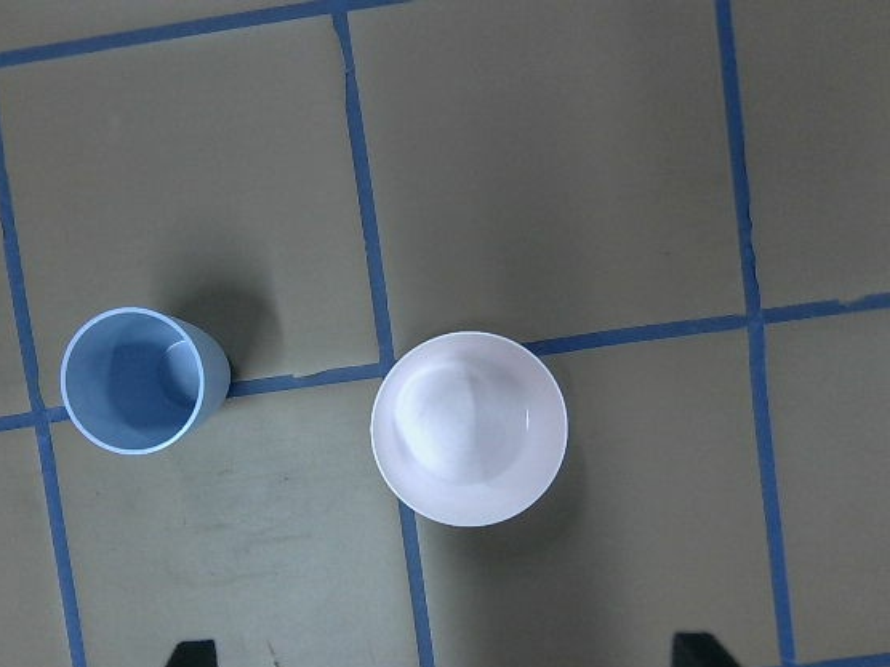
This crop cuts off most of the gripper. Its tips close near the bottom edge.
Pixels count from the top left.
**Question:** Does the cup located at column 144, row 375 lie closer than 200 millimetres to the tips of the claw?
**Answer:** No.

